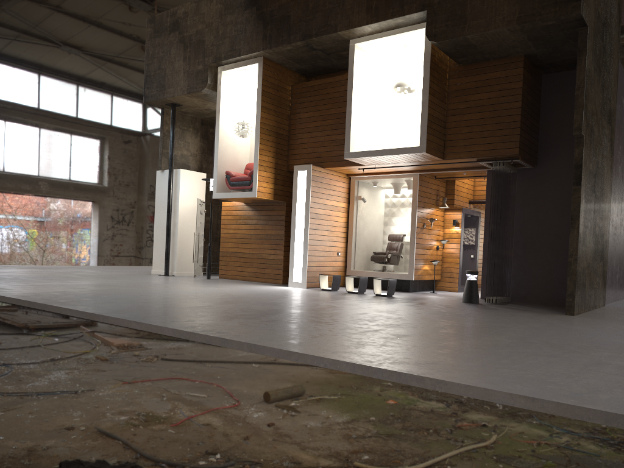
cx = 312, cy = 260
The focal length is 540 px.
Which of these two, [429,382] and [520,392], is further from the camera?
[429,382]

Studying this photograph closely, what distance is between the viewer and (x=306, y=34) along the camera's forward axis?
40.5ft

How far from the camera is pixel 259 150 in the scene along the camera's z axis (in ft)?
44.5

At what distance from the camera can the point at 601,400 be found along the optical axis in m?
3.72

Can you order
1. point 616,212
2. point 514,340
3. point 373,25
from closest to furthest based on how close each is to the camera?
point 514,340, point 373,25, point 616,212

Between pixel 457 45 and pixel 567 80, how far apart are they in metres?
2.91

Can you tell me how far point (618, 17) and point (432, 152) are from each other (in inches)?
205

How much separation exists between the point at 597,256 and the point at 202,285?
8727mm

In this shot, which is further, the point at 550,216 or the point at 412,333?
the point at 550,216

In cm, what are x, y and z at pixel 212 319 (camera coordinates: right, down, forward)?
(-128, 75, 698)

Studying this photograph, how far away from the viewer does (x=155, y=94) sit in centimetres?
1564

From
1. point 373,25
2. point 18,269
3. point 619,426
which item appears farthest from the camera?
point 18,269

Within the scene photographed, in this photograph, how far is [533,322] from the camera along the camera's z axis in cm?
829

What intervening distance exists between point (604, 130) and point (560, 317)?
4.49 meters

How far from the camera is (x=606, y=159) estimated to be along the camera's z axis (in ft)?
37.9

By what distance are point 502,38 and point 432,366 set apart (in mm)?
7864

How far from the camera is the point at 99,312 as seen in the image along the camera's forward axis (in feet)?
23.1

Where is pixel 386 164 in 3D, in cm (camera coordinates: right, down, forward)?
(174, -228, 1270)

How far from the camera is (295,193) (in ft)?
44.8

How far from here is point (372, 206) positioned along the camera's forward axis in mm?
15428

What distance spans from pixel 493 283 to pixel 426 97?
4108 mm

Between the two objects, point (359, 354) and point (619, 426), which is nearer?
point (619, 426)

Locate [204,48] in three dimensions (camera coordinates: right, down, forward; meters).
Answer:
(-2.87, -5.67, 14.40)
